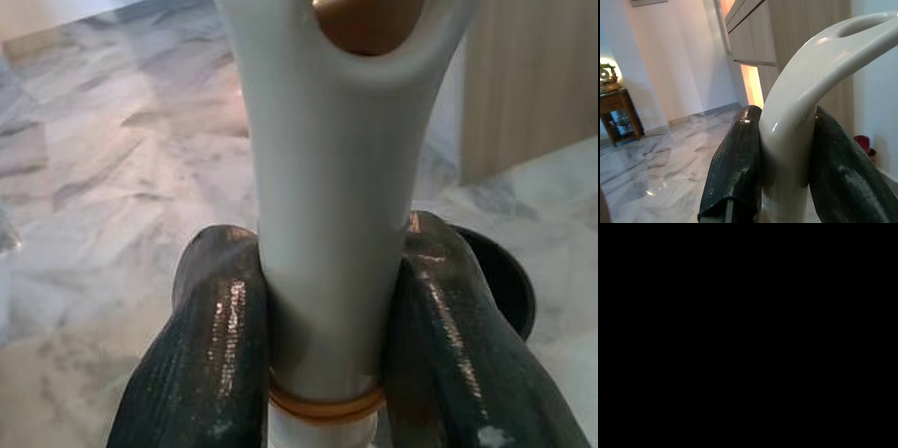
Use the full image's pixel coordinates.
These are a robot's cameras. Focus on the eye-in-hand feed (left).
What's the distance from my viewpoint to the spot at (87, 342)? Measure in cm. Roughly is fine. 109 cm.
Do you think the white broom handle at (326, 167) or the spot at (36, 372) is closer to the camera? the white broom handle at (326, 167)
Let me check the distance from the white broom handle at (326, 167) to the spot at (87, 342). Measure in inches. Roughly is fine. About 45 in, straight-line.
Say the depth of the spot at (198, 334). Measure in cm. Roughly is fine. Somewhere near 6 cm.
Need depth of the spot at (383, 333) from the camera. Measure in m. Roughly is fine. That's 0.08 m.
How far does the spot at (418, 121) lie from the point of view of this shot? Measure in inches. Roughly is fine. Around 3 in.
